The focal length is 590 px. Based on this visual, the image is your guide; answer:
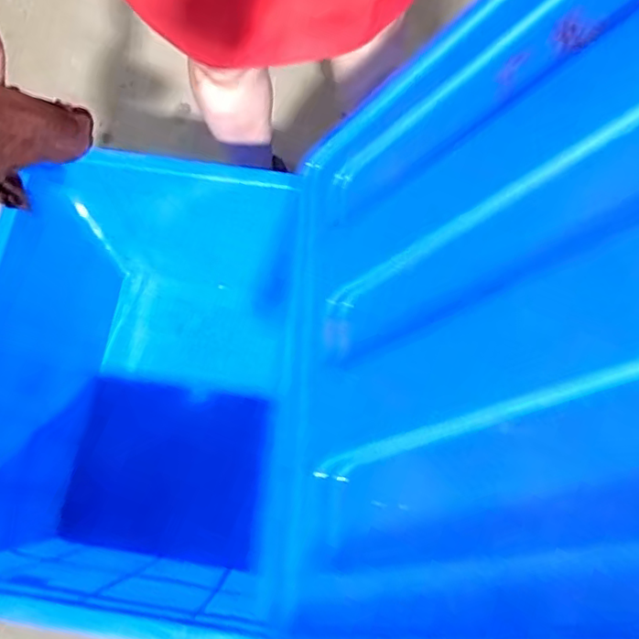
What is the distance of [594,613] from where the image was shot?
266 millimetres

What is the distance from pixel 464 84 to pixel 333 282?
0.669ft

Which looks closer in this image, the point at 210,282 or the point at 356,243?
the point at 356,243

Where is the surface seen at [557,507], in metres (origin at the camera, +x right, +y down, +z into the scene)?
(0.119, 0.093, 0.309)

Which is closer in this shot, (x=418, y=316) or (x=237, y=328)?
(x=418, y=316)

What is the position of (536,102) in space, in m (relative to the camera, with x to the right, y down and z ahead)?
(0.154, -0.156, 0.419)

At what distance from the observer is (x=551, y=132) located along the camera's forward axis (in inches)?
15.65

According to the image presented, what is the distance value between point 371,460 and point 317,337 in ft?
0.452

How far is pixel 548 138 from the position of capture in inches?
15.61

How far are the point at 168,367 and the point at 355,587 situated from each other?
2.197ft

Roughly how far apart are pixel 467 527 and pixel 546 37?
350 mm

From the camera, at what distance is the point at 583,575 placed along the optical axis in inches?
10.95

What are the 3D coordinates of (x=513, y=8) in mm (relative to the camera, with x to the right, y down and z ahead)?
(156, -251, 466)

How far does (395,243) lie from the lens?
49.8 cm

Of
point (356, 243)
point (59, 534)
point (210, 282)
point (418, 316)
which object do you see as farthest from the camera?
point (210, 282)

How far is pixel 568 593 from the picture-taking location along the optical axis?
0.279 meters

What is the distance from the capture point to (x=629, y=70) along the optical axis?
358mm

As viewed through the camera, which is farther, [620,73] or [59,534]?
[59,534]

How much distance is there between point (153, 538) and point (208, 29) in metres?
0.719

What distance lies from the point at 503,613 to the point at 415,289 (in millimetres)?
233

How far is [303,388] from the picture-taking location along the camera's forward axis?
0.516 m

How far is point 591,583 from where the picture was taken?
0.274 meters

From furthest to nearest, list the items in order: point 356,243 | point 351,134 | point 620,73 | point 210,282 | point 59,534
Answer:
point 210,282 → point 59,534 → point 351,134 → point 356,243 → point 620,73
